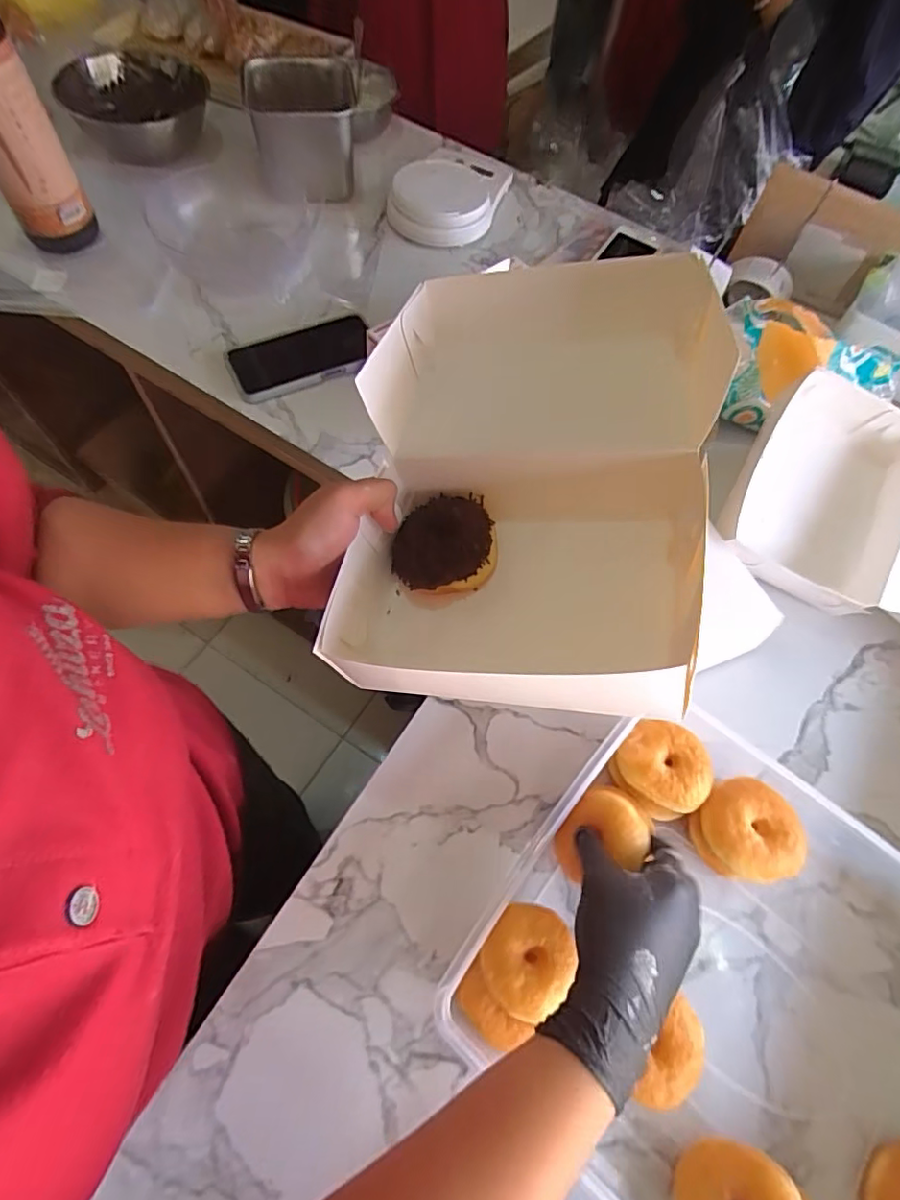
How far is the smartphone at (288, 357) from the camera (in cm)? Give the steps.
Edge pixels: (233, 378), (367, 338)
Real size parallel to the image plane ≈ 16.0 cm
Size in the image = √((367 − 233)² + (378 − 338)²) = 140 px
Focal length ≈ 560 px
Distance = focal length × real size / size in the image = 560 × 16.0 / 140 = 64.0 cm
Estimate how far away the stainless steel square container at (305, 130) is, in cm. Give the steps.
Edge pixels: (297, 57), (297, 201)
Real size parallel to the image plane ≈ 19.9 cm
Size in the image = 201 − 57 = 144 px
Distance = focal length × real size / size in the image = 560 × 19.9 / 144 = 77.4 cm
